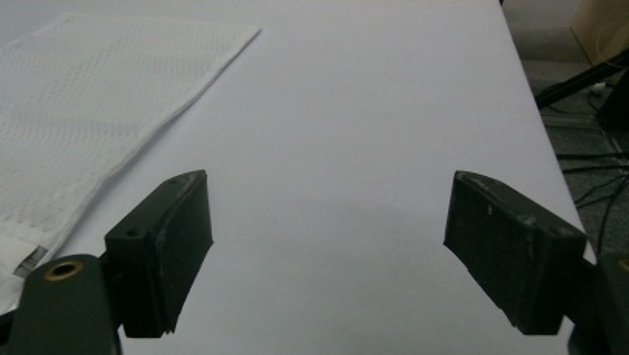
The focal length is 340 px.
Q: How far away does the bag at (76,111) sit from the point where this was shot? No need to be exact.
A: 27cm.
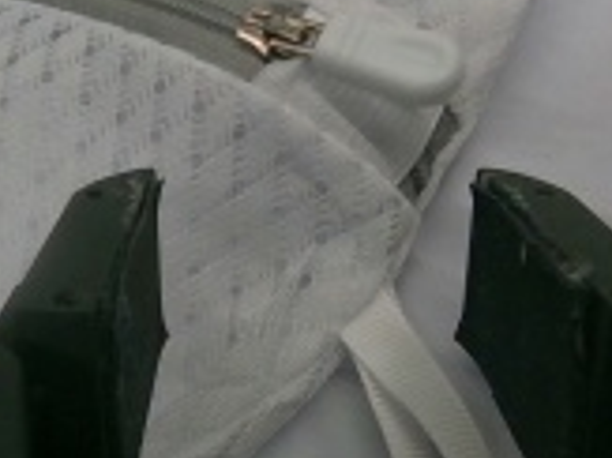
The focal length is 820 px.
Q: How far away does the small shiny metal slider at (279,35) sit from the point where this was shot? No need to be exact.
A: 12cm.
